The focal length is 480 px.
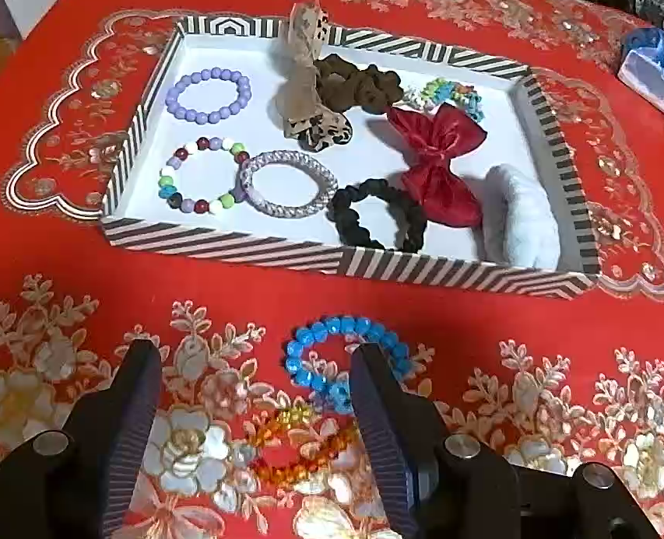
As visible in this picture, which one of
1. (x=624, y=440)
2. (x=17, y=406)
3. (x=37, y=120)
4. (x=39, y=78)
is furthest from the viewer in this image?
(x=39, y=78)

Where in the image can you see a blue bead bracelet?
(317, 333)

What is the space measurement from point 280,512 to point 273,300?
125 millimetres

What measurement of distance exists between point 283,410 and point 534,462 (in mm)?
159

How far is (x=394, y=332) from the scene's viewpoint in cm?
28.3

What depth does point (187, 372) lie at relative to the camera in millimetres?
258

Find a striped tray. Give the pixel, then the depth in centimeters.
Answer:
(338, 266), 28.9 centimeters

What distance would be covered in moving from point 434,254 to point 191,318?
0.165 m

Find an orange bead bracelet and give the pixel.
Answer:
(299, 453)

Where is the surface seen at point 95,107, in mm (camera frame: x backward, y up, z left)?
(-348, 135, 194)

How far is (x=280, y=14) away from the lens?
450 millimetres

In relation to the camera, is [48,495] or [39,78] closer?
[48,495]

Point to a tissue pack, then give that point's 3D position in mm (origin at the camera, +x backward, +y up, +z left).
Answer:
(649, 75), at (-482, 233, -421)

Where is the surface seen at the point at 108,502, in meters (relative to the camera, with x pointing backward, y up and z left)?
(-0.068, -0.040, 0.036)

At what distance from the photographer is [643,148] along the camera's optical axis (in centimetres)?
44.4

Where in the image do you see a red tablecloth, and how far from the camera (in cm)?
[26, 231], 28.2 cm

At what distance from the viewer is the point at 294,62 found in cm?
40.1

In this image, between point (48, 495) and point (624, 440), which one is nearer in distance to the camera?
point (48, 495)

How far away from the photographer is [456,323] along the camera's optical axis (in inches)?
11.87

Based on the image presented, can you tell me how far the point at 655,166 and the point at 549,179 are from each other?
191 mm

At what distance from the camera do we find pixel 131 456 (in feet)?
0.280

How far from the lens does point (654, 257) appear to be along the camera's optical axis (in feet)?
1.192
